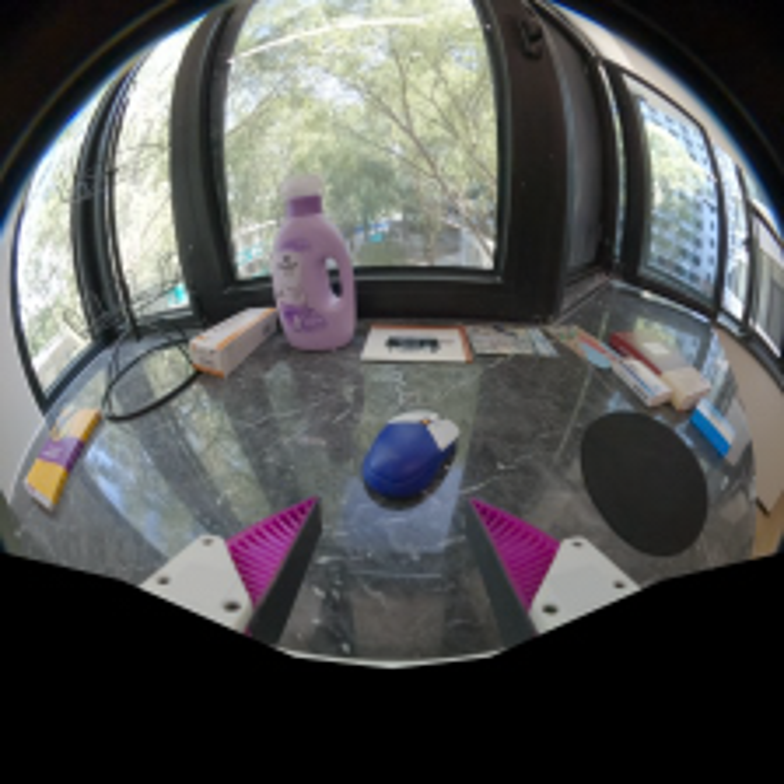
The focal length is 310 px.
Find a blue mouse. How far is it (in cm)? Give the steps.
Pixel: (407, 456)
Endpoints: (378, 433), (439, 474)
Size in pixels = √((439 − 378)² + (474 − 433)²) = 73 px
Actual size ≈ 6.5 cm
Depth = focal length × actual size ÷ size in pixels = 310 × 6.5 ÷ 73 = 27.6 cm
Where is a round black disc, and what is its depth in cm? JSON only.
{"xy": [645, 484], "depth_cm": 23.1}
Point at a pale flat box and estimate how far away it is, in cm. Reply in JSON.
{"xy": [232, 337], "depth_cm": 42.6}
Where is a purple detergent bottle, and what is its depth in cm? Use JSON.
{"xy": [313, 274], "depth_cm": 40.6}
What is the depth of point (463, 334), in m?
0.505
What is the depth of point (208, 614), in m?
0.052
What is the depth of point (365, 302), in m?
0.540
